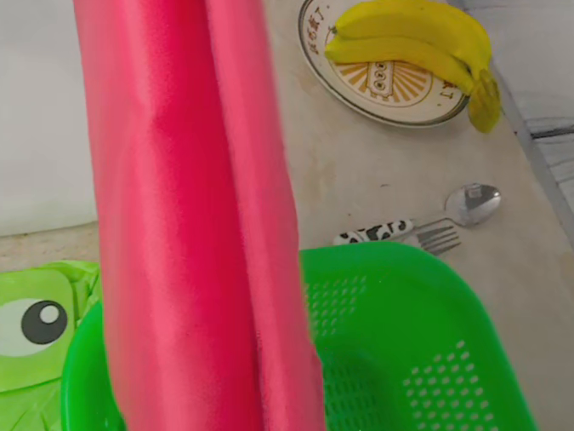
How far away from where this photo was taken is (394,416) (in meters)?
0.42

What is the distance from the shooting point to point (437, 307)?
391mm

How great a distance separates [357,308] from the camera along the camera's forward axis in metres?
0.40

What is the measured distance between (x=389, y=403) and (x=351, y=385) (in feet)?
0.09

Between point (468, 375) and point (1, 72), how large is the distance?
42.5 cm

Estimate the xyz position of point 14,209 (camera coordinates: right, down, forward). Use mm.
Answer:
(-202, -4, 416)

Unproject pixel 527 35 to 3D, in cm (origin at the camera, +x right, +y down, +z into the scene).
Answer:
(27.1, -19.1, 64.2)

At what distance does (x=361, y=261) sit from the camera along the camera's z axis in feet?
1.20

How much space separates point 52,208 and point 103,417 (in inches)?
7.20

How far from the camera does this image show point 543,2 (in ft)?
2.05

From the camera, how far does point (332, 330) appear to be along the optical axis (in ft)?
1.36

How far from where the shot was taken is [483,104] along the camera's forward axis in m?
0.57

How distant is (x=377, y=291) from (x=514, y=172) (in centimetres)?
26.9

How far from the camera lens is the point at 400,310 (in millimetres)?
404

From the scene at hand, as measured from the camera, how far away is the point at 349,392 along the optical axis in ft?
1.39

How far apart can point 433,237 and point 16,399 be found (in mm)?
347

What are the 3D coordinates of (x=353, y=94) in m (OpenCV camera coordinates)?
(0.065, -0.113, 0.565)

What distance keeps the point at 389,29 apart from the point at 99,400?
42.2 cm
